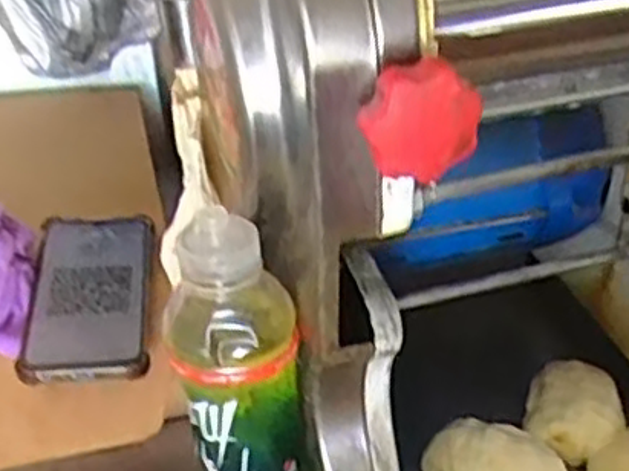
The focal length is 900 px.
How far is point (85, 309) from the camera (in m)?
0.60
